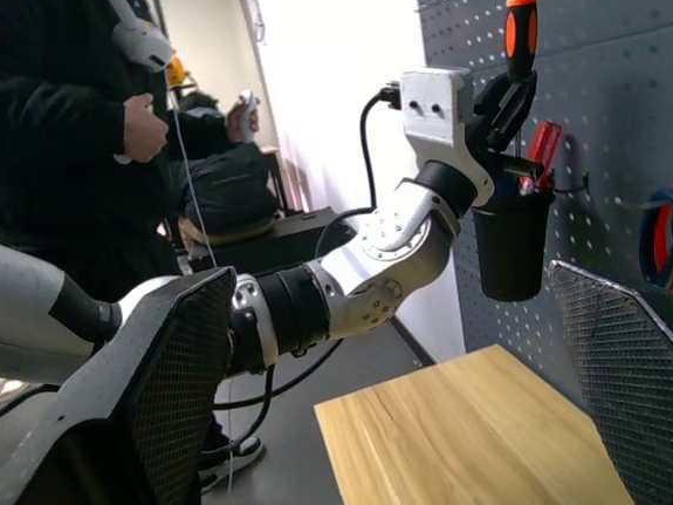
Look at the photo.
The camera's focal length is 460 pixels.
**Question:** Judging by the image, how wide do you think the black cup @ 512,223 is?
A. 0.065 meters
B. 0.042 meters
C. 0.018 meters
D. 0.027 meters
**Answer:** A.

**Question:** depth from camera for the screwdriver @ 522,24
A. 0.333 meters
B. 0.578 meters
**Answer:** A.

